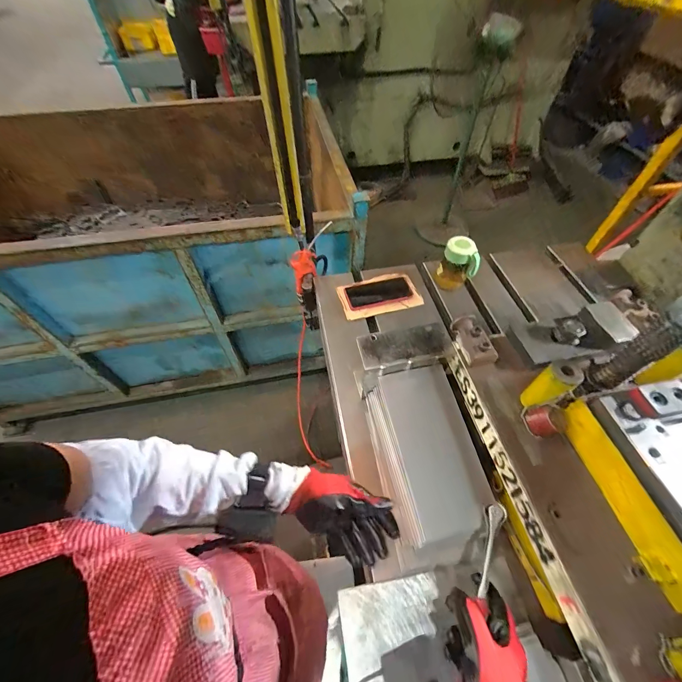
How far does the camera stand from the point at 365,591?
46.8 centimetres

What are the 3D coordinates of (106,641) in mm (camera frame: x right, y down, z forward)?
(-135, 173, 183)

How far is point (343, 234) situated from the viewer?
3.461ft

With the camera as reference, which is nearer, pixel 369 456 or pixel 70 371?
pixel 369 456

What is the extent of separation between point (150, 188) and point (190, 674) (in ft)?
7.412

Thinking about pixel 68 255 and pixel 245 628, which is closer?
pixel 245 628

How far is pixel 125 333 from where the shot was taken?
1260 millimetres

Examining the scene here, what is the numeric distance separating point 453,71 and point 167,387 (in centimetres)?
273.6

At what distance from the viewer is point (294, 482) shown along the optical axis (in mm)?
410

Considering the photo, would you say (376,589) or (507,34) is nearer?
(376,589)

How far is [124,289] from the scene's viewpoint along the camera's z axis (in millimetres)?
1165

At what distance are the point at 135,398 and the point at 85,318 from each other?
55.5 centimetres

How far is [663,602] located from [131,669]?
52.5 cm

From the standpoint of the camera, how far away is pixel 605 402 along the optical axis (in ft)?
1.333

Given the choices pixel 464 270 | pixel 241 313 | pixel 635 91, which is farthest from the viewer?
pixel 241 313

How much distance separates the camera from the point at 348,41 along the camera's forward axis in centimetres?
208.7

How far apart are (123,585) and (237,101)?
2013mm

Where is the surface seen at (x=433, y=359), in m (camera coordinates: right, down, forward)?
(0.164, 0.032, 0.565)

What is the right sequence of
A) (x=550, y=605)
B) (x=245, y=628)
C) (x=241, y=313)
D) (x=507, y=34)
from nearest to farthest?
(x=245, y=628), (x=550, y=605), (x=241, y=313), (x=507, y=34)

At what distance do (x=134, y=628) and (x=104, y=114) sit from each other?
2060 mm

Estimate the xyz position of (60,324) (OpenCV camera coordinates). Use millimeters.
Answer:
(-1064, -61, 1207)

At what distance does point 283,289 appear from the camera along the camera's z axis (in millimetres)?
1277

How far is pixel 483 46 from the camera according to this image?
1877 mm
